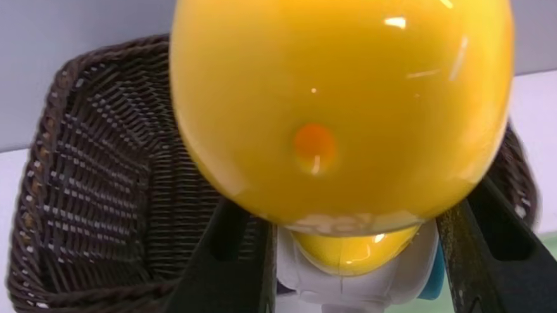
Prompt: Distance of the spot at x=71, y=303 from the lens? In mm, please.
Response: 222 mm

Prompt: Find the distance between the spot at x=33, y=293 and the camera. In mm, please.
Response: 231 mm

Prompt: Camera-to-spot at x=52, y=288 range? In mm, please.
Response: 242 mm

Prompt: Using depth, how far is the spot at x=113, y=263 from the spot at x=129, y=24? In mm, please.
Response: 172 mm

